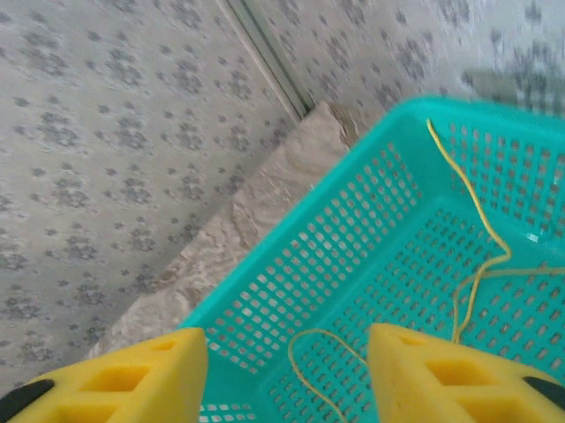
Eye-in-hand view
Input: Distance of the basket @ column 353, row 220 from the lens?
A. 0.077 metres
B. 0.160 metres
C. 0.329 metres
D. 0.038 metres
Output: C.
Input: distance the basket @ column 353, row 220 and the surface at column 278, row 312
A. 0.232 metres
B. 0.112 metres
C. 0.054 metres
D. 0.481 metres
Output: B.
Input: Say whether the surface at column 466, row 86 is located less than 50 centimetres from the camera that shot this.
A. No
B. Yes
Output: B.
